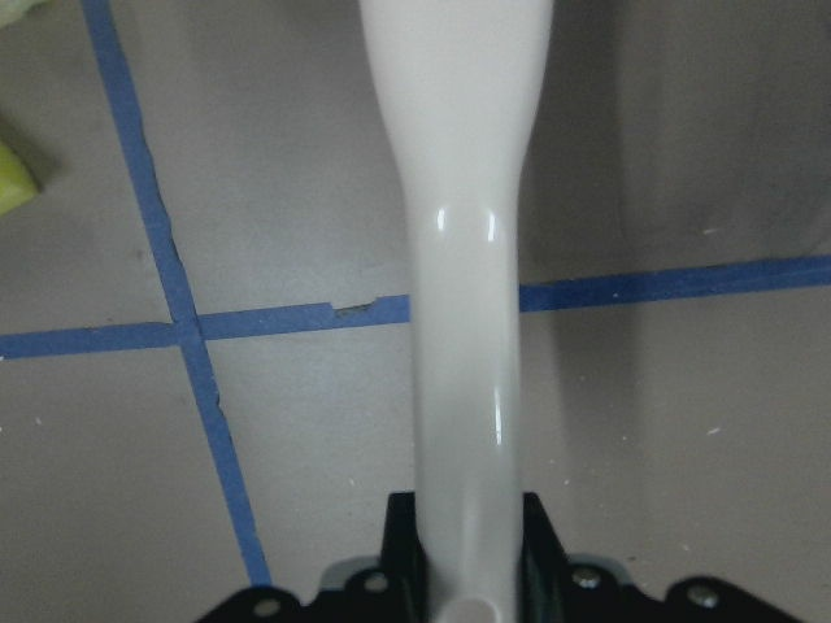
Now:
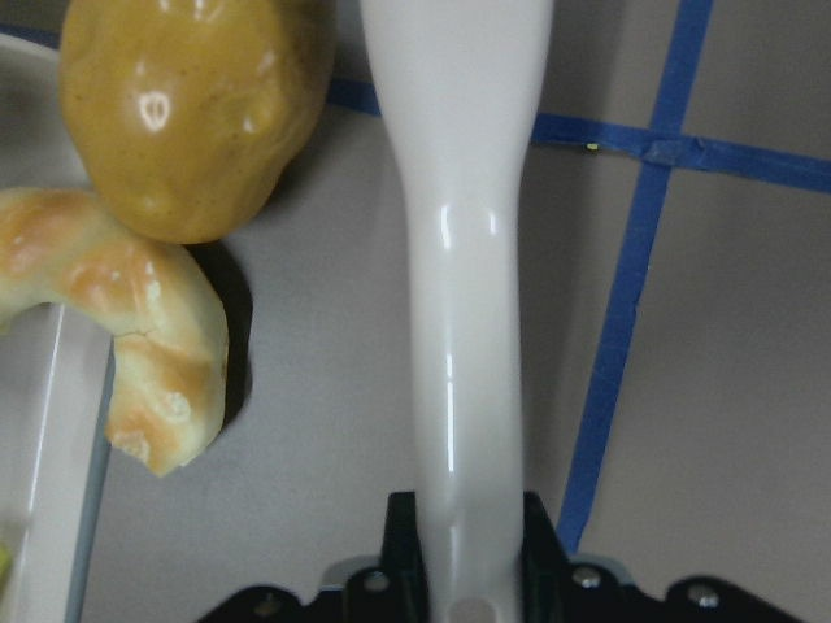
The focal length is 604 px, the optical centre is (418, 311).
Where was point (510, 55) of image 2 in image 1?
moved
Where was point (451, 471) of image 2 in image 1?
moved
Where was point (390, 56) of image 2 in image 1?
moved
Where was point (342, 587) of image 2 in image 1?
on the gripper
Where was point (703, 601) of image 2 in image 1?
on the gripper
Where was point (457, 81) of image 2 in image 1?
moved
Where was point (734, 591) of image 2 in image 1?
on the gripper
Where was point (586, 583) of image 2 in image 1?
on the gripper
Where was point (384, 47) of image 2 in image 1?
moved
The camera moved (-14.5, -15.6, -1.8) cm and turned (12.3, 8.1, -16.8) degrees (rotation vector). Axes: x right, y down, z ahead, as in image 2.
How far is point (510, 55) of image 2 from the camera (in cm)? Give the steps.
In image 1: it moved, so can't triangulate
Depth ≈ 11.8 cm
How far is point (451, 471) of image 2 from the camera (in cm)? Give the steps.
In image 1: it moved, so can't triangulate
Depth ≈ 12.4 cm
